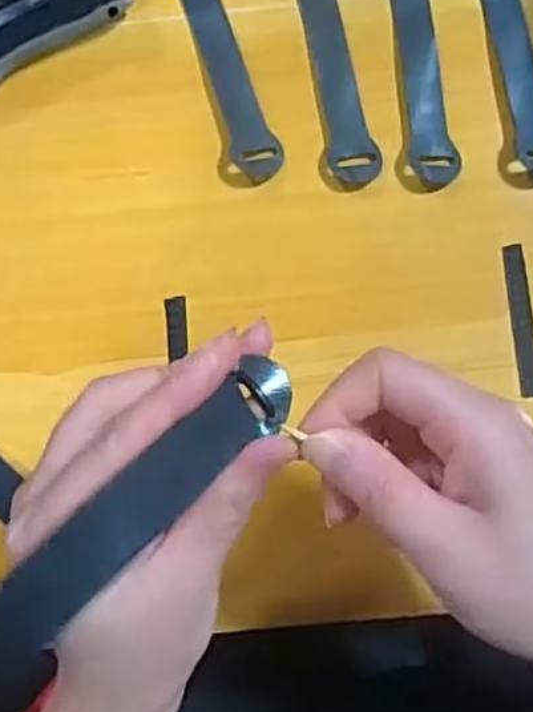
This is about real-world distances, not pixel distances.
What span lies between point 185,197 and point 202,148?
0.090 feet

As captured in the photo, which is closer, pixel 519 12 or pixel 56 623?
pixel 56 623

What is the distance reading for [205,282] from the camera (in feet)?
1.244

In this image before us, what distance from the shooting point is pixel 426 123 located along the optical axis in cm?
38.1

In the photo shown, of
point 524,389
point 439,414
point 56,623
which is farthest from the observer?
point 524,389

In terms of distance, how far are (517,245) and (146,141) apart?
0.625ft

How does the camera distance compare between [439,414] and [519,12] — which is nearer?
[439,414]

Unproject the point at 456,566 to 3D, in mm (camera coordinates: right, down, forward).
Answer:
(56, 60, 237)

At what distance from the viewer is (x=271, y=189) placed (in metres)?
0.382

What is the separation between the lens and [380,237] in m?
0.375

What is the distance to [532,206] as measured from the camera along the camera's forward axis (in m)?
0.372

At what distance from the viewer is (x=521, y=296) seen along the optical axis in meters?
0.368

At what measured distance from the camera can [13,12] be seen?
1.285 feet

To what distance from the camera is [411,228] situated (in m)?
0.374

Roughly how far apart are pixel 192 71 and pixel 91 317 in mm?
136

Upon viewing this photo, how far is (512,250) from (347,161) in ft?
0.297

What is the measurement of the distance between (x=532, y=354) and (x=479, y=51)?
0.157m

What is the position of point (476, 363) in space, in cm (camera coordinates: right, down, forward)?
(9.8, 0.3, 36.6)

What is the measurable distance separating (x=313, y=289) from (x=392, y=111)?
0.100 meters

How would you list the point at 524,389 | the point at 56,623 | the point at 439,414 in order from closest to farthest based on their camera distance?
the point at 56,623 → the point at 439,414 → the point at 524,389

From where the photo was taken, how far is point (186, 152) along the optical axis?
0.388m

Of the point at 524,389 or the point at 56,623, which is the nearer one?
the point at 56,623

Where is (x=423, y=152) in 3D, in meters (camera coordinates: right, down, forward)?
(0.077, -0.100, 0.377)
